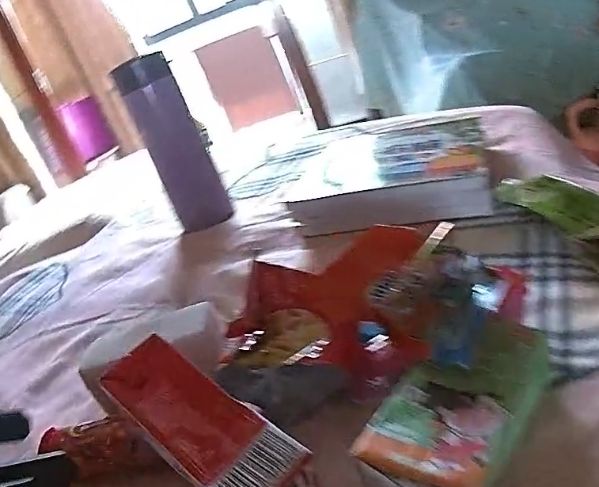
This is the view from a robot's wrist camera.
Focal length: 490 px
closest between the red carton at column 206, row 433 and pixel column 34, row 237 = red carton at column 206, row 433
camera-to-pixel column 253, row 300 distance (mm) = 242
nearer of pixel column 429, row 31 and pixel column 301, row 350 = pixel column 301, row 350
